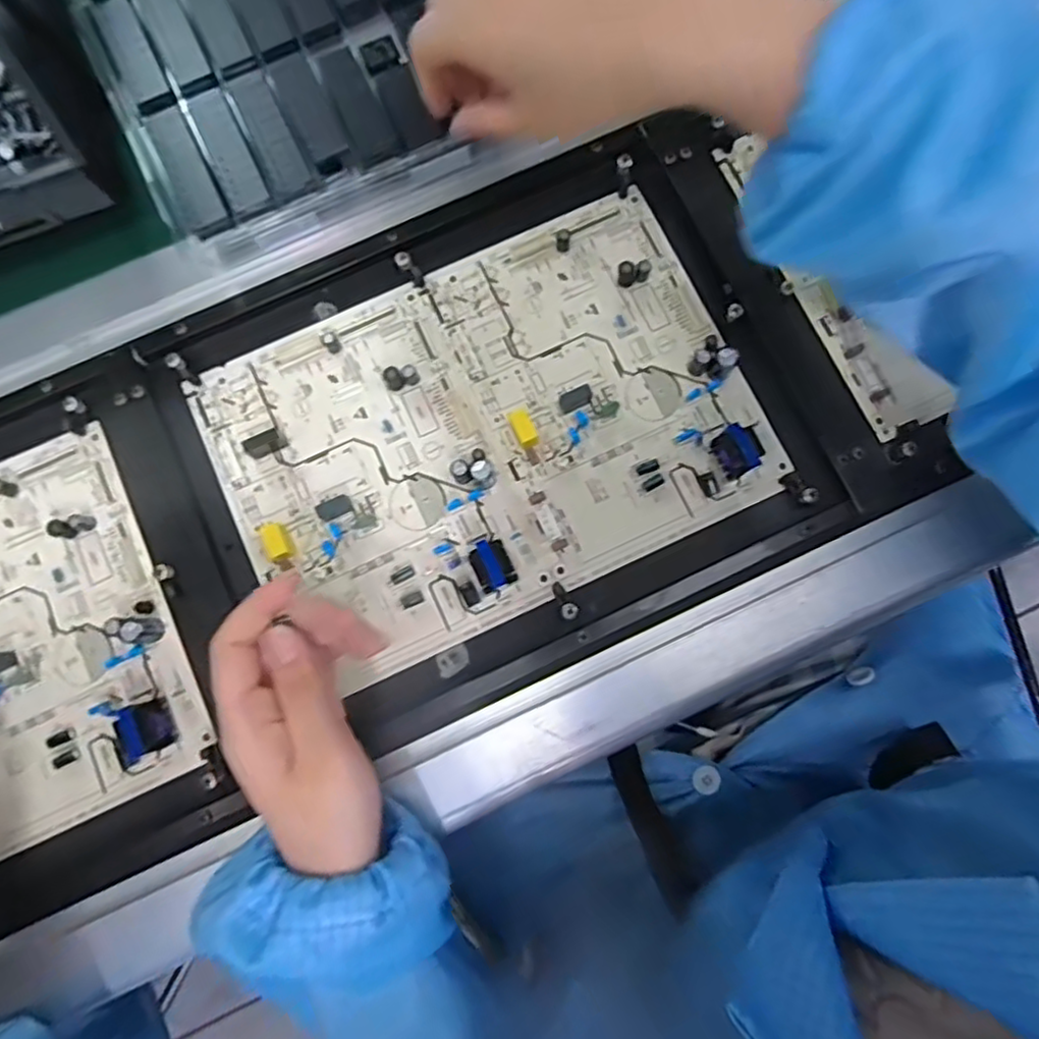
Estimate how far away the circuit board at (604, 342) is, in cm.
37.2
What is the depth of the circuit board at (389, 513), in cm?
36.5
